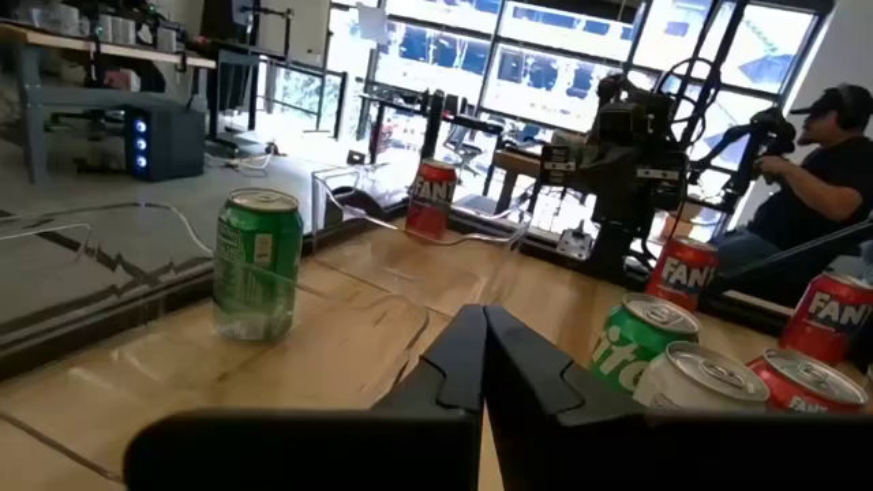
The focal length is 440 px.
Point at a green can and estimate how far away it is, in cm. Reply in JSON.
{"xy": [259, 240], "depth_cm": 32.4}
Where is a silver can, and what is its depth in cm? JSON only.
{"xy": [677, 374], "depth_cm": 27.0}
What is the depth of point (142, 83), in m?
2.973
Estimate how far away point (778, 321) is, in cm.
58.0
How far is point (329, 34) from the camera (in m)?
3.640
